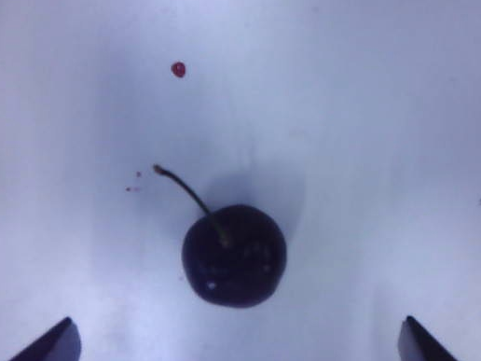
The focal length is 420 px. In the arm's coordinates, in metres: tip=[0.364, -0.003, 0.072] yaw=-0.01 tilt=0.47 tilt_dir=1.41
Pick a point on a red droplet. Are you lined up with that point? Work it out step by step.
Red droplet: at (177, 69)
Where the gripper would land: (241, 281)
Error right in the image ≈ -0.021 m
Error up in the image ≈ 0.059 m
Image right, in the arm's axes = (cos(yaw), sin(yaw)) = (cos(-0.01), sin(-0.01)) = (1.000, -0.010)
Image up, in the arm's axes = (-sin(yaw), cos(yaw)) = (0.010, 1.000)
Move = error right * image right + error up * image up = -0.021 * (1.000, -0.010) + 0.059 * (0.010, 1.000) = (-0.020, 0.059) m
Target = tip + move = (0.364, -0.003) + (-0.020, 0.059) = (0.344, 0.056) m
Length of the move = sqrt((-0.020)^2 + 0.059^2) = 0.062 m
Lined up (within 0.02 m)? 0.062 >= 0.02, so no
